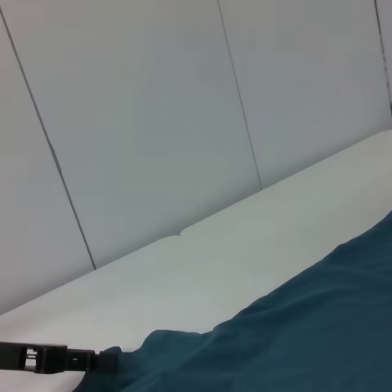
need distance the spot at pixel column 56, row 54 to the panelled white wall near column 154, row 122
Report lengths in cm. Format: JSON
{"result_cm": 20.7}
Please tell me the depth of the panelled white wall near column 154, row 122 as seen from the camera. Report lengths in cm. Format: JSON
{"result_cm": 90.4}
Range to the spot at pixel column 156, row 110 in cm? Format: JSON
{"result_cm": 90.0}
I'd like to know the distance between the spot at pixel column 381, row 134 and the spot at pixel column 38, row 112. Report lengths in cm. Format: JSON
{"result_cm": 76.1}
Range to the spot at pixel column 38, row 112 in cm? Format: JSON
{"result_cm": 80.1}
The spot at pixel column 381, row 134 is how far from the camera in cm? Format: JSON
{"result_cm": 114.9}
Is the spot at pixel column 242, row 243 located more distant from the camera compared to the spot at pixel column 36, row 380? Format: JSON
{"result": true}
